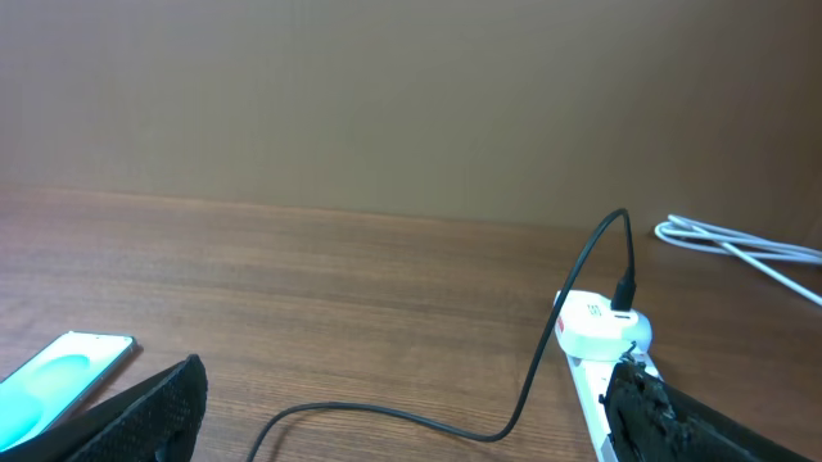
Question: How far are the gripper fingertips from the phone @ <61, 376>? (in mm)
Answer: About 356 millimetres straight-line.

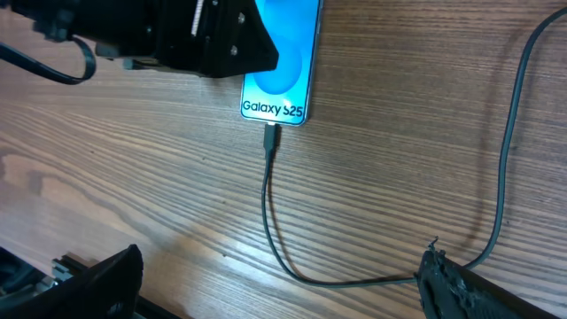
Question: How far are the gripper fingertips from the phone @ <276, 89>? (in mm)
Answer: About 194 millimetres straight-line.

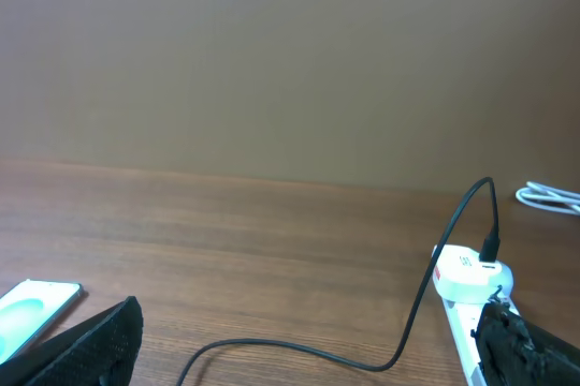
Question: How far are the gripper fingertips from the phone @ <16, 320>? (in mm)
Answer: About 357 millimetres straight-line.

